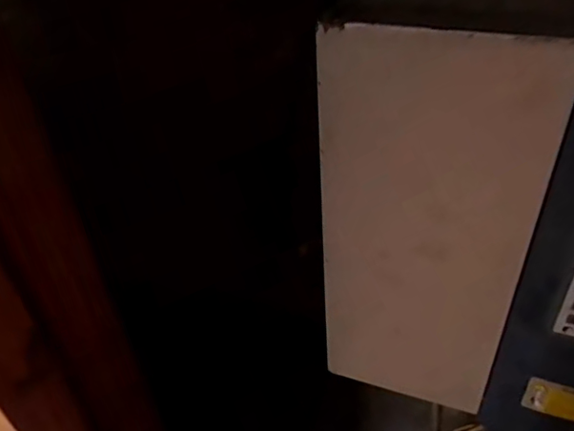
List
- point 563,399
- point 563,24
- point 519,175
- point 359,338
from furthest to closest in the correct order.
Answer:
point 359,338 → point 563,399 → point 519,175 → point 563,24

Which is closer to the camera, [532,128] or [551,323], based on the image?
[532,128]

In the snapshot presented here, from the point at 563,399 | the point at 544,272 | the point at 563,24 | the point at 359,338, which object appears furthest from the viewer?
the point at 359,338

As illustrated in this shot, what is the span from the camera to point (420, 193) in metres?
0.36

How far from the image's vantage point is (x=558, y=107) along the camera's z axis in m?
0.29

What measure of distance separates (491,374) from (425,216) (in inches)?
6.89

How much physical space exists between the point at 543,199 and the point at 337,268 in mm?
167

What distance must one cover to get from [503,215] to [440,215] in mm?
39

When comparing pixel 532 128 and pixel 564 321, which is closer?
pixel 532 128

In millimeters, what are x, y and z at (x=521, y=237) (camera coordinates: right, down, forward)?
(151, 14, 351)

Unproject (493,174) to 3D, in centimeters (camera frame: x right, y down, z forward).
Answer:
(12.4, -2.4, 32.6)

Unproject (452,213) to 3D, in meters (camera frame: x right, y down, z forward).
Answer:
(0.109, -0.002, 0.358)

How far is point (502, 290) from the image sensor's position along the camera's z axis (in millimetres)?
391

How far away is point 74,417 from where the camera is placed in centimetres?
34.7

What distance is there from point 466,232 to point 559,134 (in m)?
0.09

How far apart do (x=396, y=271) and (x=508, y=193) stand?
0.11 m

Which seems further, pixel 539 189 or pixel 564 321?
pixel 564 321

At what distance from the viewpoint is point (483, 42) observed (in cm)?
28.1

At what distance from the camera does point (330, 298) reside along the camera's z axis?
1.547 ft

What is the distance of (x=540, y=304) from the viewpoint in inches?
14.70

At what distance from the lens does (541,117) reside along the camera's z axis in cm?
29.6

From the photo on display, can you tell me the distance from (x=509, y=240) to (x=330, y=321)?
0.19 m

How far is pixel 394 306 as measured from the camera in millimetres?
449
